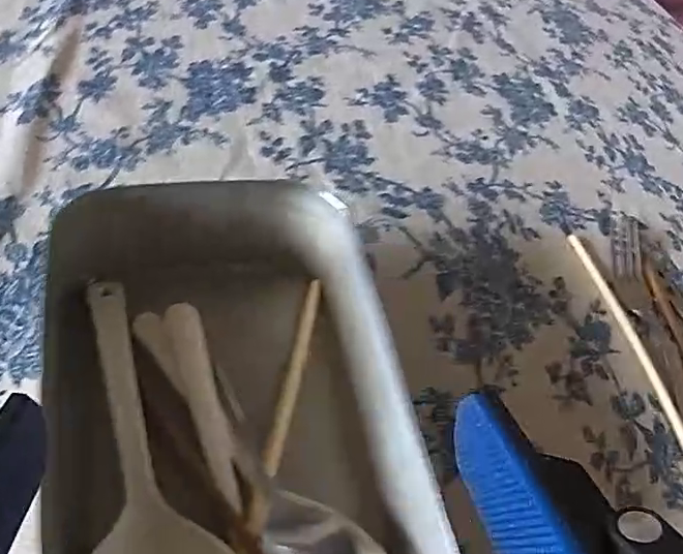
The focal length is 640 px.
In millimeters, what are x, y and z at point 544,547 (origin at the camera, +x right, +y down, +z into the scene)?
(31, 40, 85)

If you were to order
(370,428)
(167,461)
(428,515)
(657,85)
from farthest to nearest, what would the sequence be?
(657,85)
(370,428)
(167,461)
(428,515)

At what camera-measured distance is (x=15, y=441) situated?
94 mm

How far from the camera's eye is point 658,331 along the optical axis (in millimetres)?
332

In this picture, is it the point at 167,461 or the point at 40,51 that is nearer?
the point at 167,461

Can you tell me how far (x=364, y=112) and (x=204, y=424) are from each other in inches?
9.57

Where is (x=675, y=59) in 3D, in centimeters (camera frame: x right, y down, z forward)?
(36.7, -22.3, 59.0)

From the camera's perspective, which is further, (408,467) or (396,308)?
(396,308)

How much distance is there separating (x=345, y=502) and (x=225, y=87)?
271mm

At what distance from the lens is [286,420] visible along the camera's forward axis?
9.77 inches

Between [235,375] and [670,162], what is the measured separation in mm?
379

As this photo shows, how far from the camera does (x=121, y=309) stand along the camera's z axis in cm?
26.0

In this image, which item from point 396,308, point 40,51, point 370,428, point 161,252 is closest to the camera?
point 370,428

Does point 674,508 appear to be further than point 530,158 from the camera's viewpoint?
No

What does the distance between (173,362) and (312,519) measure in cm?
8.5

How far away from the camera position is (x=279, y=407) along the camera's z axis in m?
0.252

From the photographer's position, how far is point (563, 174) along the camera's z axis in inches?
15.91

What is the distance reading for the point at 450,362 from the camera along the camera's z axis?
11.52 inches

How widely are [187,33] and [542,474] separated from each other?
417 mm

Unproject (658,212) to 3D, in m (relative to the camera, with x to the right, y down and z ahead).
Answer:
(0.223, -0.041, 0.404)

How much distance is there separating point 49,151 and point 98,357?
14.4 centimetres

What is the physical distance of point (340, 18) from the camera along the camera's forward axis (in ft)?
1.584

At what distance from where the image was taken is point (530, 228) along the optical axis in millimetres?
362
